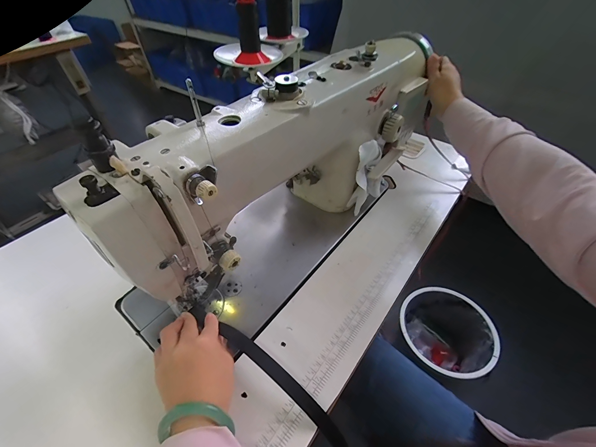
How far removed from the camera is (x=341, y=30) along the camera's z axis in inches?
53.70

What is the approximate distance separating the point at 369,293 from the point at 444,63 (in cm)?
41.4

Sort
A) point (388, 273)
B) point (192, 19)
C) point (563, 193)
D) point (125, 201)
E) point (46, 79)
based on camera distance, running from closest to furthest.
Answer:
point (125, 201)
point (563, 193)
point (388, 273)
point (46, 79)
point (192, 19)

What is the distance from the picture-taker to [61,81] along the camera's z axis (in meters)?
1.552

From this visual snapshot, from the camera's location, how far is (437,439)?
407 mm

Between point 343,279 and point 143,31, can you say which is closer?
point 343,279

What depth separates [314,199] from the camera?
0.505m

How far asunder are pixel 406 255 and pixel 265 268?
0.721 ft

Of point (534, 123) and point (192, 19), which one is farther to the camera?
point (192, 19)

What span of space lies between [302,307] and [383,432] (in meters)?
0.251

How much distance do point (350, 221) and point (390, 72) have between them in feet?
0.762

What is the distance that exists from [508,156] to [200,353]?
43.8cm

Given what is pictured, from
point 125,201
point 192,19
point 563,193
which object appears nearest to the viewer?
point 125,201

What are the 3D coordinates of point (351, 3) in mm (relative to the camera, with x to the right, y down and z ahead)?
(238, -980, 1229)

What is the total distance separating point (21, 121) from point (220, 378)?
160.7cm

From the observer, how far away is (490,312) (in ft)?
2.717

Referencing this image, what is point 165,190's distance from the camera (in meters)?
0.177

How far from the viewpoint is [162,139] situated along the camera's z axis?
0.790 ft

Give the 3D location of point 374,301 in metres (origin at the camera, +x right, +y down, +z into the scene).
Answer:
(0.104, 0.106, 0.376)

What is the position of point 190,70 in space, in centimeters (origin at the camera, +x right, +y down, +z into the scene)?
(-84.6, -120.5, 218.2)

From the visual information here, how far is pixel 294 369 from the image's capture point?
321 millimetres

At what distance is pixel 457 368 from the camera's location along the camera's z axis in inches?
34.20
